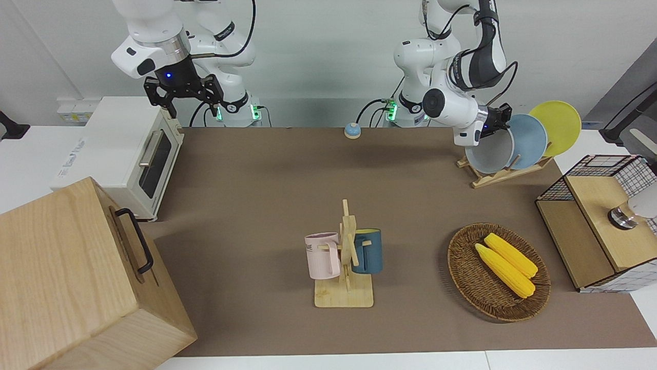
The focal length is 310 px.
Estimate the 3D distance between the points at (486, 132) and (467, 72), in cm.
28.9
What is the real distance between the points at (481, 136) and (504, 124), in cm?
7.5
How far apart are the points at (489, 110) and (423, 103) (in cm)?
21.1
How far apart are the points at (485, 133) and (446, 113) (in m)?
0.27
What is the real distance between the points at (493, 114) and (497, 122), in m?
0.06
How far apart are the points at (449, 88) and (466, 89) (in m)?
0.04
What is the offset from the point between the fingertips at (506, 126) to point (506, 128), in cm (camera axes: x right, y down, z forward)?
-0.3, 0.8, -0.6
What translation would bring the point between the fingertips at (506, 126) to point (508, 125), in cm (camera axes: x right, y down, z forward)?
-0.4, 0.0, -1.6
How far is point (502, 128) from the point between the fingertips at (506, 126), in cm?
3.4
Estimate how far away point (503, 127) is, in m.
0.97
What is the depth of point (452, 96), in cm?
78.0
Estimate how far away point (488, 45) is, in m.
0.73
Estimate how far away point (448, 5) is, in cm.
82.4
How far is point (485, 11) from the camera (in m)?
0.74
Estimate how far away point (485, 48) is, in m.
0.73
